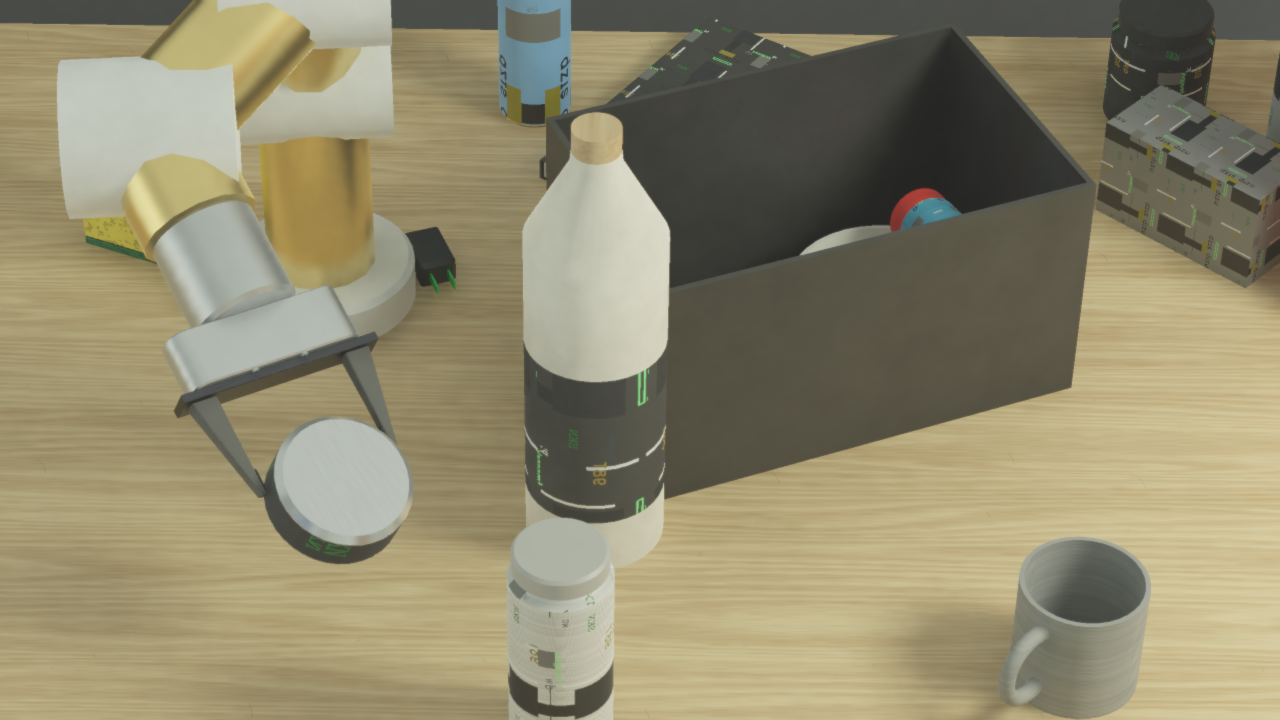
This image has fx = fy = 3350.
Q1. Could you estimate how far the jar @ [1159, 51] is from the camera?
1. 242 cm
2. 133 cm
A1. 1.

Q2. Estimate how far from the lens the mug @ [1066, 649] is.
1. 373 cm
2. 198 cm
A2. 2.

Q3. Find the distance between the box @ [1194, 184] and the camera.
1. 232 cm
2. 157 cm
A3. 1.

